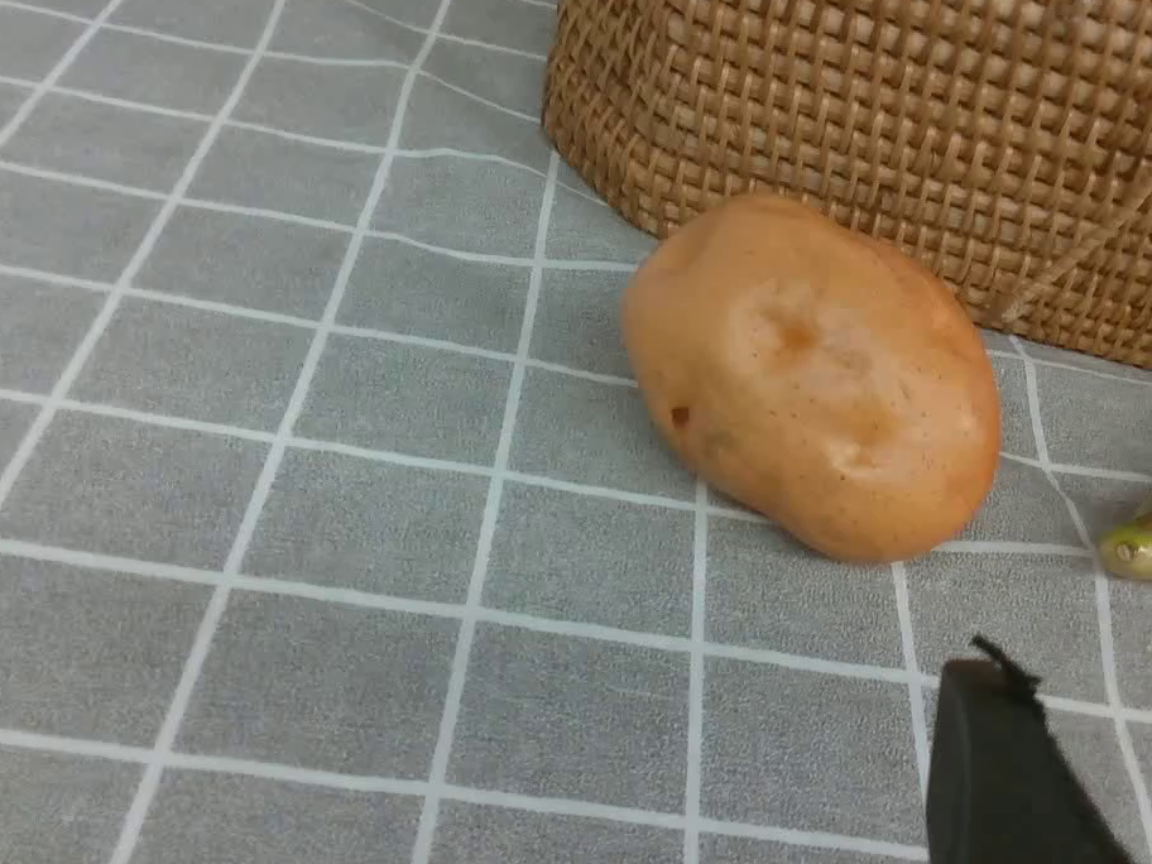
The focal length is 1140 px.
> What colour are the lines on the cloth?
The lines on the cloth are white.
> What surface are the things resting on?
They are resting on a cloth with a grid pattern.
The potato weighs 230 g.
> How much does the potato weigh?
230 g
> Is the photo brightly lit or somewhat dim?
Somewhat dim
> I'm about to grab the potato at [814, 375]. How wide is it? A rough figure will do.
0.09 m
